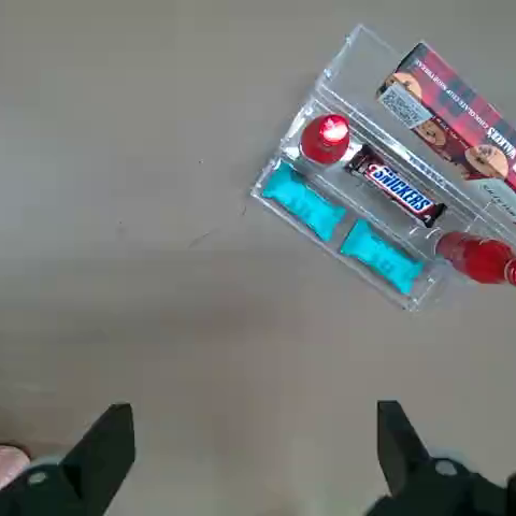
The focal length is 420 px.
Query: Determine how far the end effector tips are from the bottle seen at [487, 260]. No need to be exact.
Result: roughly 37 centimetres
Query: Am I to the right of the red box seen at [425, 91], meaning I should slide left?
Result: no
Query: How much more forward travel do the fingers need to be level with the red box? No need to be exact.
Result: roughly 26 centimetres
Query: Estimate the vertical offset, in the end effector's frame, from the end-effector axis to the red box. No need to be exact.
Result: 19 centimetres up
